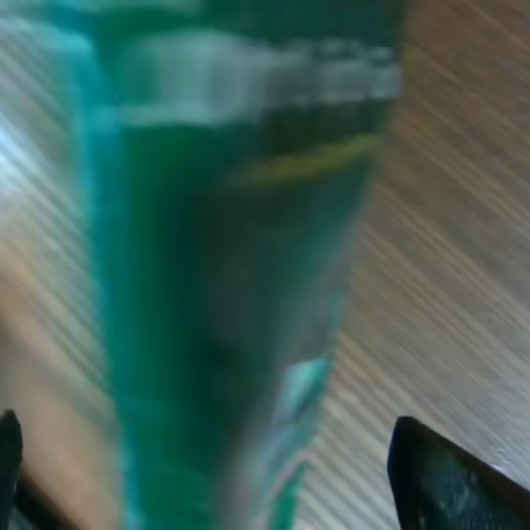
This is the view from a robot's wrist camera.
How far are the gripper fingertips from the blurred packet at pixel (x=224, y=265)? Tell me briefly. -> approx 91 millimeters
